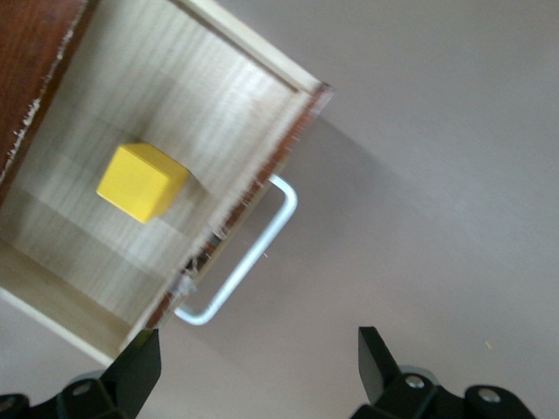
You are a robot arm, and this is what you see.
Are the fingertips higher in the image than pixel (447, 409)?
yes
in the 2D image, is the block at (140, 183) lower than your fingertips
no
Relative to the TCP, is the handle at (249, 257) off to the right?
no
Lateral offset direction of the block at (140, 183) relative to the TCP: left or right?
left
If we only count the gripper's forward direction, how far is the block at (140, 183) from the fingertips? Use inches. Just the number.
4.9
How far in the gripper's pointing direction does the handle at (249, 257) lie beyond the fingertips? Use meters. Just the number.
0.156
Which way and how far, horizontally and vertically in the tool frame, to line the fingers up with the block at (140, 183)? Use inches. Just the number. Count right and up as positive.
[-4.1, 2.7]
